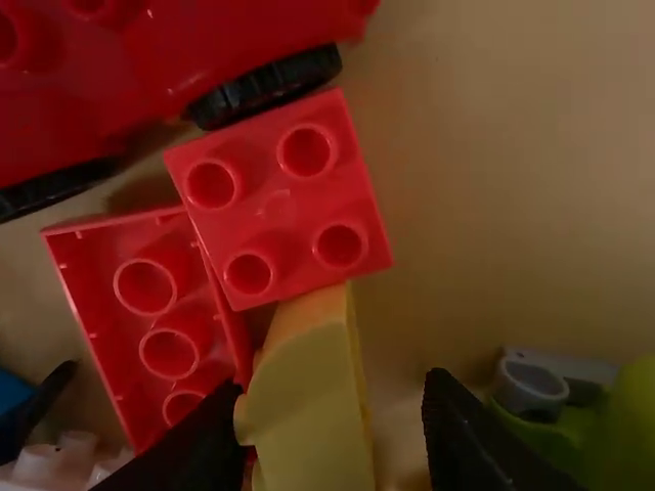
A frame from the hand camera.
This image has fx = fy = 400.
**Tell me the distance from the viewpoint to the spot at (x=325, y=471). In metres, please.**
0.075 metres

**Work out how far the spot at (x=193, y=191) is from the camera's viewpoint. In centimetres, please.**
6.9 centimetres

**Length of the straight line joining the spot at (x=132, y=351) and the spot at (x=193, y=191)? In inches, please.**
1.9 inches

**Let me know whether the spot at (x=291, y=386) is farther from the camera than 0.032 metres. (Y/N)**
Y

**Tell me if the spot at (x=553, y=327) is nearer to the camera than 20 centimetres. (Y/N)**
Y

